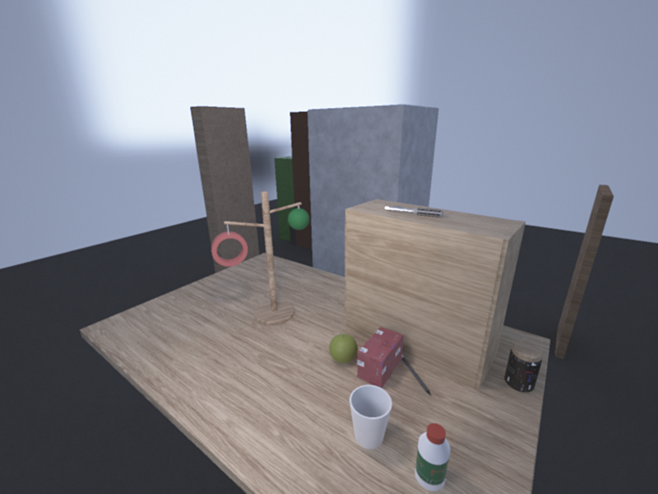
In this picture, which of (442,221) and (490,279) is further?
(442,221)

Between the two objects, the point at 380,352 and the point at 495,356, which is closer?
the point at 380,352

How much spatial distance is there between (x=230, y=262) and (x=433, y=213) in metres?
0.589

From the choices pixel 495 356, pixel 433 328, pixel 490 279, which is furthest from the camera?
pixel 495 356

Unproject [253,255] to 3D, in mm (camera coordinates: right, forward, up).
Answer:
(-691, 2910, -79)

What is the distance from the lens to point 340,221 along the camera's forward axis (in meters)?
1.865

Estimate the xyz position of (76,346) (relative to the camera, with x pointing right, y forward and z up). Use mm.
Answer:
(-1693, 2127, -666)

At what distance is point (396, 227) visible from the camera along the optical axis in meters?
0.765

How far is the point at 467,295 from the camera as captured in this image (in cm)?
69.7

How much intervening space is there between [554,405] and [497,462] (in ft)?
4.633

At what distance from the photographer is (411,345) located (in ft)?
2.742

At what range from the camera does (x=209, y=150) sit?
2341 mm

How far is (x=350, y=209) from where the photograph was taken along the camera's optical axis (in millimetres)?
851

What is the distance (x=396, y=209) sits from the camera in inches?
31.81

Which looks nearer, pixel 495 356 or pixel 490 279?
pixel 490 279

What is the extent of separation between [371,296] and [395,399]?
0.264m

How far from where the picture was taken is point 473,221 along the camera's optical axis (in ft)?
2.398

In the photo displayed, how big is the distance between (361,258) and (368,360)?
0.865 ft

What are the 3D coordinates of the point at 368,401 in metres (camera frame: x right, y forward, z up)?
(0.080, 0.650, -0.317)

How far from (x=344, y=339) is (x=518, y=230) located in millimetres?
480

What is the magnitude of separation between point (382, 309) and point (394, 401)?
0.232 meters

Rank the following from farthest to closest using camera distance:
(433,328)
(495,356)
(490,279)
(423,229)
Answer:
1. (495,356)
2. (433,328)
3. (423,229)
4. (490,279)

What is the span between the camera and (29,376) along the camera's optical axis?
6.135 feet
